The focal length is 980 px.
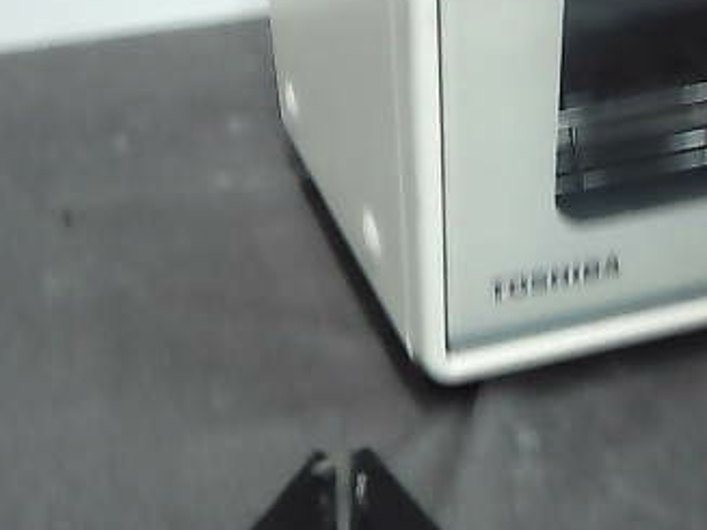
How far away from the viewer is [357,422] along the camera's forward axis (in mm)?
320

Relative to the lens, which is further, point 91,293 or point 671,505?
point 91,293

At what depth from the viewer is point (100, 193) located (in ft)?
1.552

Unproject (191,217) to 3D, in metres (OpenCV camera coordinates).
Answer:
(-0.074, -0.022, 0.448)

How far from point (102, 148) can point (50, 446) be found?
0.768 feet

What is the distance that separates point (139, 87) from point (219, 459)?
336 mm

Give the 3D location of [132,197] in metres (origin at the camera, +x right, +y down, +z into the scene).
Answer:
(-0.105, -0.032, 0.467)

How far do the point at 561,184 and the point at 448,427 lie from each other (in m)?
0.089

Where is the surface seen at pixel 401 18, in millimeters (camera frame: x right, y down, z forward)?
(12, -60, 238)

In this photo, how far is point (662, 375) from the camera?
32.9 cm

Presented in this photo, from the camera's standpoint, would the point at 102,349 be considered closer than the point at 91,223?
Yes

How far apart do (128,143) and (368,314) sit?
21.2 cm

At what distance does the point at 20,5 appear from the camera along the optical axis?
65.1 centimetres

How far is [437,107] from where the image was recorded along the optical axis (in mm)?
250

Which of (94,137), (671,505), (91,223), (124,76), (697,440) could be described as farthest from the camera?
(124,76)

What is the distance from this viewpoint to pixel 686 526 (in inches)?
10.83

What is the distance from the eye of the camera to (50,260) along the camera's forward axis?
42.1 centimetres

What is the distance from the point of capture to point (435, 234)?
0.889ft

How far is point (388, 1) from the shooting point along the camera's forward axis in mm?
242

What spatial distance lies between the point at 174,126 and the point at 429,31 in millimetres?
321

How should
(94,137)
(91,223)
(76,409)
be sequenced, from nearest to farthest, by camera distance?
(76,409)
(91,223)
(94,137)

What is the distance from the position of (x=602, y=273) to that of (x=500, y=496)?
0.073 meters
